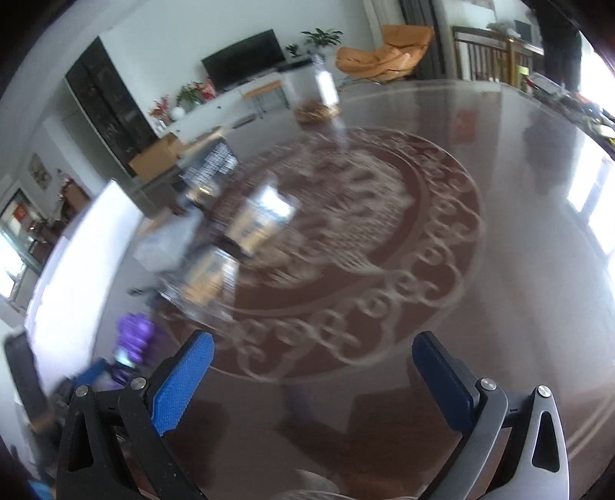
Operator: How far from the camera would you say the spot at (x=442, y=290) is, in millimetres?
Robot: 139 millimetres
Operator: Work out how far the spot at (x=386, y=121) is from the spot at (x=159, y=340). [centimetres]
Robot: 39.6 centimetres
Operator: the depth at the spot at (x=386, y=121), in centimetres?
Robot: 29.0 centimetres
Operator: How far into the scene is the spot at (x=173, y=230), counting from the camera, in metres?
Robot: 0.235 metres
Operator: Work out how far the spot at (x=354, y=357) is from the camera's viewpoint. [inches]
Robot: 5.2 inches
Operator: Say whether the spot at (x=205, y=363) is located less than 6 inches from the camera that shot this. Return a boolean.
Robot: True
